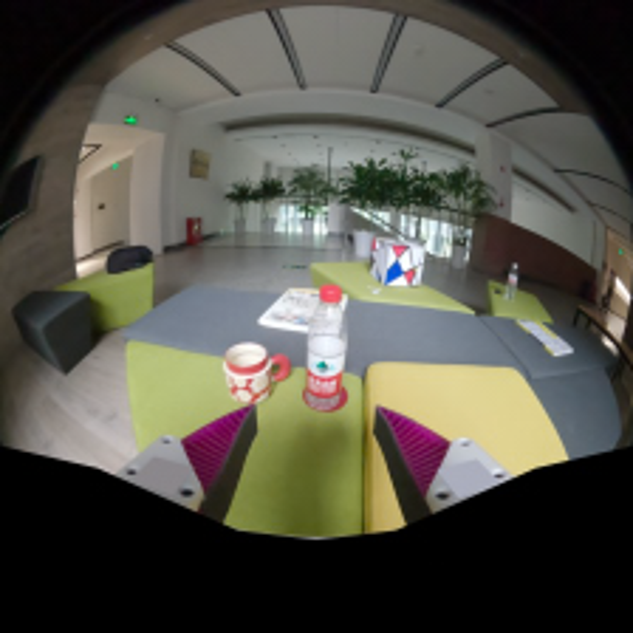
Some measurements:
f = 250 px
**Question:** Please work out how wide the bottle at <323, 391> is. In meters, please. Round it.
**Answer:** 0.06m

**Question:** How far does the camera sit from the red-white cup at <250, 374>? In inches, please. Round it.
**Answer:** 16in

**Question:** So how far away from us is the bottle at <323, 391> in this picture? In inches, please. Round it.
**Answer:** 16in

